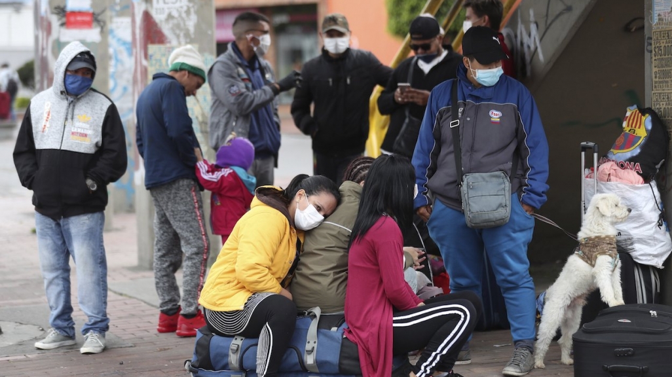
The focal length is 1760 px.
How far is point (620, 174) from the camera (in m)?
10.453
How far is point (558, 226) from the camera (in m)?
11.156
